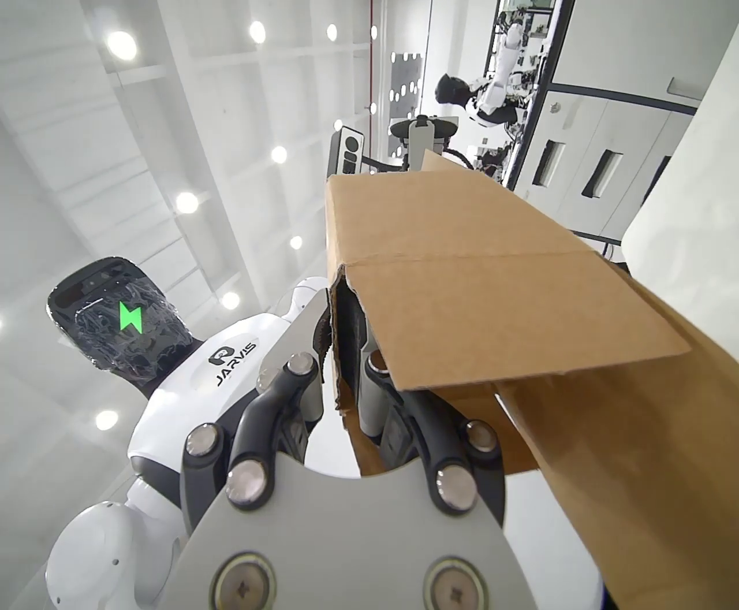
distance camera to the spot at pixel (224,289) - 4.56 metres
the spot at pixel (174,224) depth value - 3.87 metres
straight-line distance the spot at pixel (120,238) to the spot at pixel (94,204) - 0.47 metres
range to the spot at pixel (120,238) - 3.38 metres
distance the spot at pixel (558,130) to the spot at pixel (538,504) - 0.81 metres
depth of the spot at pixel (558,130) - 0.66 metres
